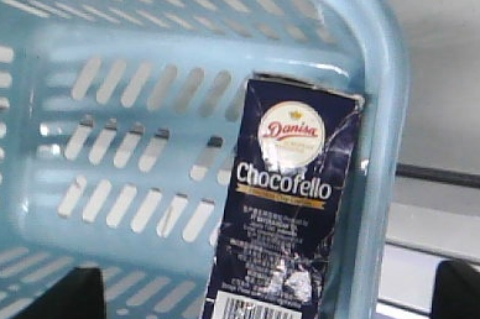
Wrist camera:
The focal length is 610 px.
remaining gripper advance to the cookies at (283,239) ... 0.082 meters.
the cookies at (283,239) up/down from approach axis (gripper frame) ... Down 0.029 meters.
